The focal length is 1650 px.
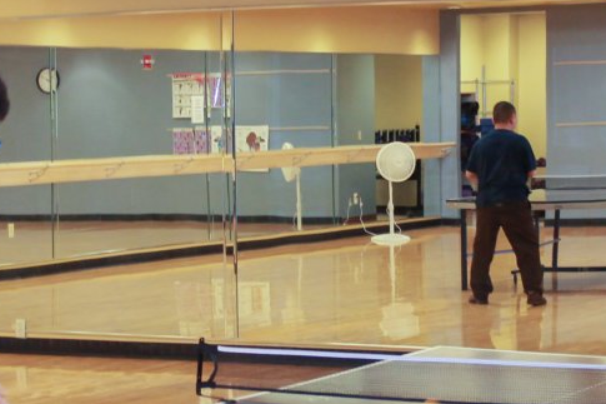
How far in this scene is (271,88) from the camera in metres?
10.7

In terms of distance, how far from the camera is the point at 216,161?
10.3 m

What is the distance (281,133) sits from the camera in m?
11.1

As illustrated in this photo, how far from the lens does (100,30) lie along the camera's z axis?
10.5 m

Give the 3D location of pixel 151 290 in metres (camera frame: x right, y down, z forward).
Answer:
(-0.96, 0.56, 10.47)

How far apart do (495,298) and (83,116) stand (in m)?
2.99

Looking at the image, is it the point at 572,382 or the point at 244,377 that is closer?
the point at 572,382

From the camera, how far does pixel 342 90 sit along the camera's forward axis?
38.6 ft

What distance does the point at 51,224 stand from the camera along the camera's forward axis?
1102 cm

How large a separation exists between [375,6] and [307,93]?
1.22 m

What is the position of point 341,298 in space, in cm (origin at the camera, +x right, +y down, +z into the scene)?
(25, 63, 1076)

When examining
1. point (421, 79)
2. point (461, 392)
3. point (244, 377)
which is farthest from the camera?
point (421, 79)

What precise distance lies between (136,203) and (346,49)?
178cm

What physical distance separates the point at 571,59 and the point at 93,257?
3560 millimetres

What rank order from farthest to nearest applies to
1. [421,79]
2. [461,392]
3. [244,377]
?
[421,79]
[244,377]
[461,392]

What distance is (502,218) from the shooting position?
10848 millimetres

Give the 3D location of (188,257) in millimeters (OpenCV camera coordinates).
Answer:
(-735, 352, 10563)

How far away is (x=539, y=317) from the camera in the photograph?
34.5ft

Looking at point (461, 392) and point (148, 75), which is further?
point (148, 75)

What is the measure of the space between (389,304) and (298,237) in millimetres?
790

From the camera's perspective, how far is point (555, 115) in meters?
9.56

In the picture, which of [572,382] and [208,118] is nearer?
[572,382]

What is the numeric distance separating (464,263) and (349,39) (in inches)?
68.2
